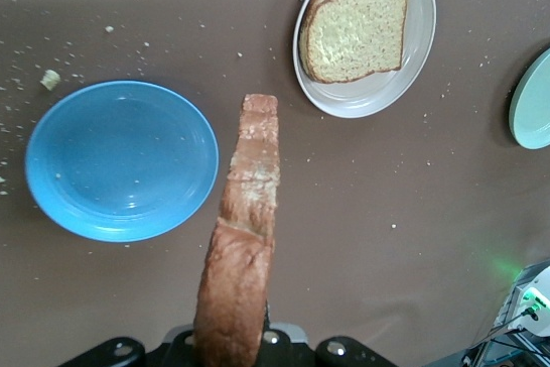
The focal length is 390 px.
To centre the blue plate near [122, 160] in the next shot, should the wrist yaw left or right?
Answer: left
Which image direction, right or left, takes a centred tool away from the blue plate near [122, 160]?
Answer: right
